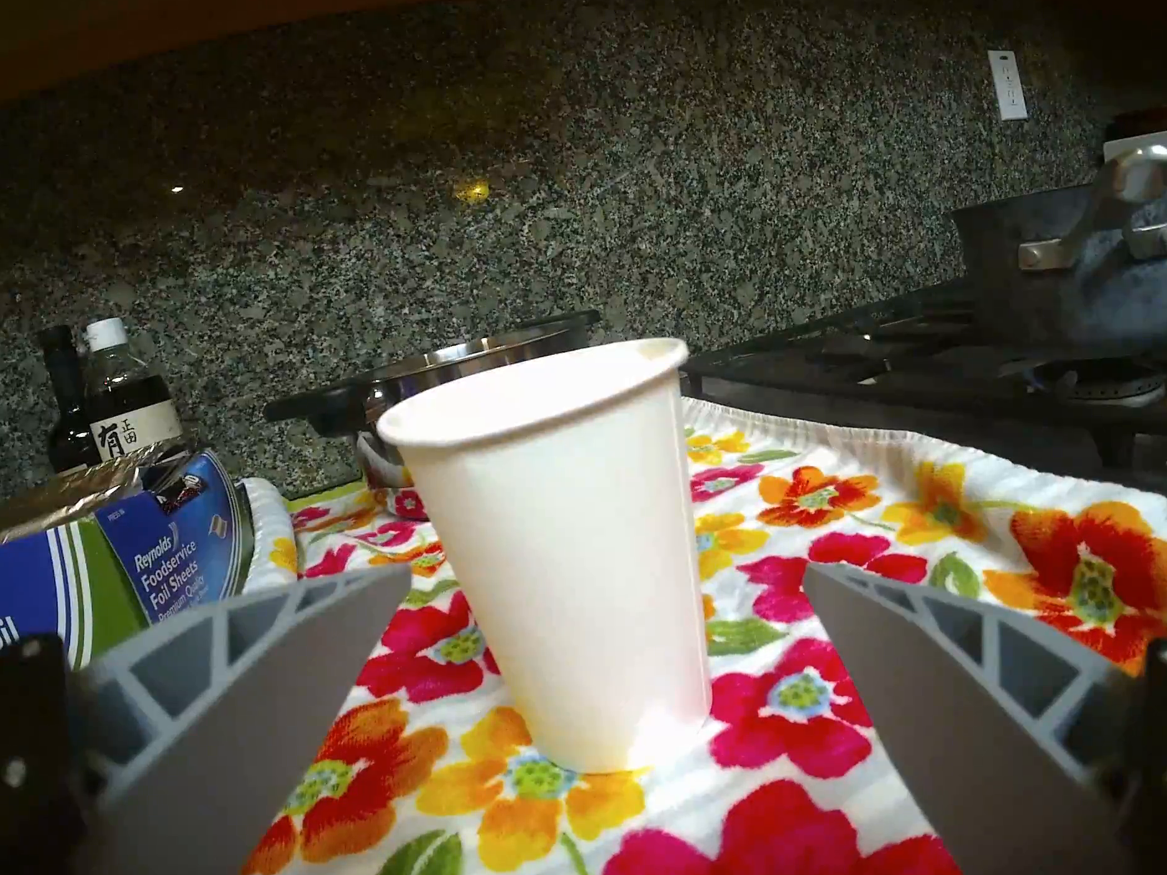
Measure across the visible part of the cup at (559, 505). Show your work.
Real span ≈ 12.5 cm
Endpoints: (527, 361), (618, 771)
Apparent span = √((618 - 527)² + (771 - 361)²) = 420 px
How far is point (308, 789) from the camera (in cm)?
17.4
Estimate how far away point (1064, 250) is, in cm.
28.9
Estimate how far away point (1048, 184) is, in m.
0.91
